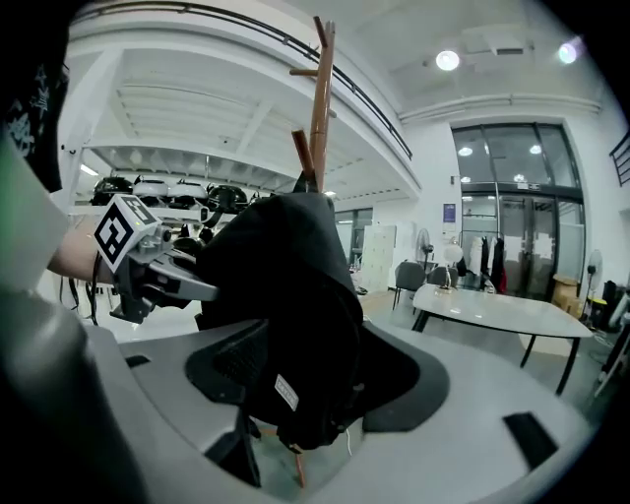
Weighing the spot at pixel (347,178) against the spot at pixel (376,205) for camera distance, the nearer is the spot at pixel (347,178).
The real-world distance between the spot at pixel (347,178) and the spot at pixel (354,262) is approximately 2.7 metres.
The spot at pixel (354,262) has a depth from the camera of 4.9 metres.
